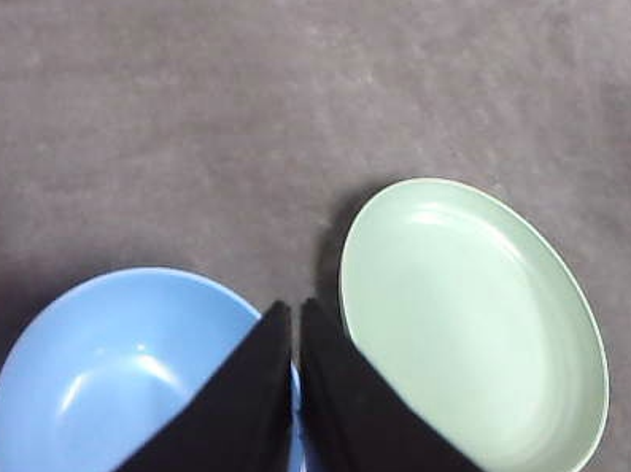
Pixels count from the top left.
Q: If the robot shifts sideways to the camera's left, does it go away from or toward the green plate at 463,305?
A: away from
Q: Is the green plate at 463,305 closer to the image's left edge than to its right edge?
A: no
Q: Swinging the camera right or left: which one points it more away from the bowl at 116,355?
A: right
